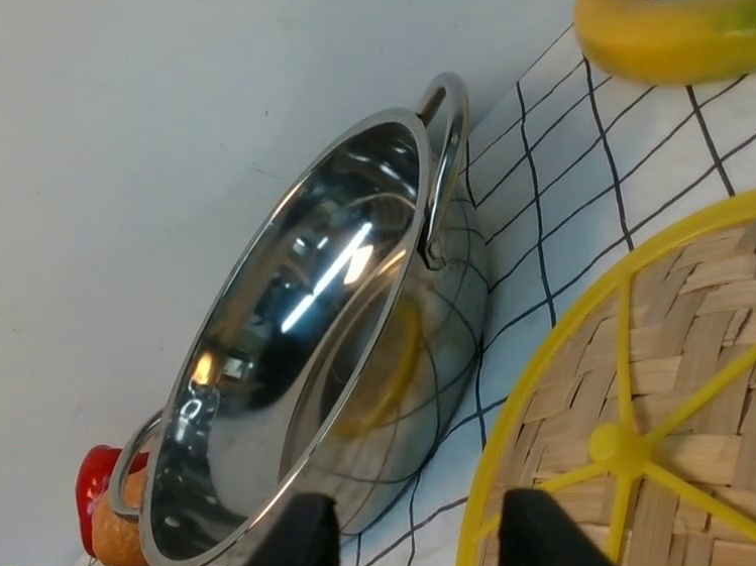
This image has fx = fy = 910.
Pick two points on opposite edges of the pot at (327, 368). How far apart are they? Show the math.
True size: about 22.8 cm
Opposite edges: (209, 565), (465, 143)
Size in pixels = sqrt((465 - 209)^2 + (565 - 143)^2) = 494 px
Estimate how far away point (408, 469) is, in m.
0.43
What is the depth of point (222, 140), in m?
0.59
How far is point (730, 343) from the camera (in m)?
0.29
